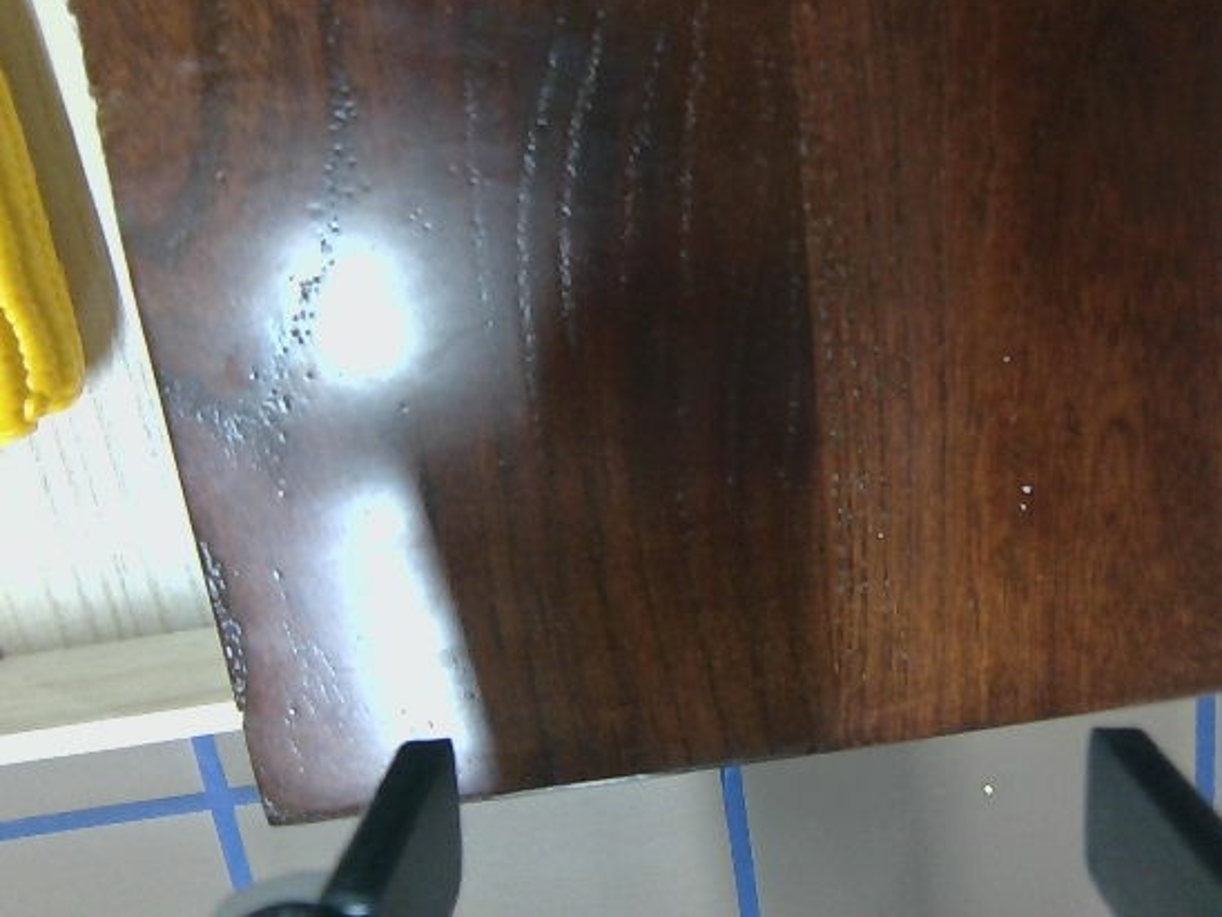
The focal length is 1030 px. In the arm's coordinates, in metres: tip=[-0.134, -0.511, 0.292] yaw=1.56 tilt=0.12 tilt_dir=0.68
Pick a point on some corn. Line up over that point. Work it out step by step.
Corn: at (21, 331)
Going straight down, the gripper lands at: (708, 547)
Offset right in the picture ≈ -0.176 m
Offset up in the picture ≈ 0.051 m
Picture right, in the arm's axes = (cos(yaw), sin(yaw)) = (cos(1.56), sin(1.56)) = (0.011, 1.000)
Picture up, in the arm's axes = (-sin(yaw), cos(yaw)) = (-1.000, 0.011)
Move = offset right × picture right + offset up × picture up = -0.176 × (0.011, 1.000) + 0.051 × (-1.000, 0.011) = (-0.053, -0.175) m
New position = tip + move = (-0.134, -0.511) + (-0.053, -0.175) = (-0.187, -0.686) m
Length of the move = √((-0.053)² + (-0.175)²) = 0.183 m
Lined up before the move (within 0.02 m)? 0.183 ≥ 0.02, so no
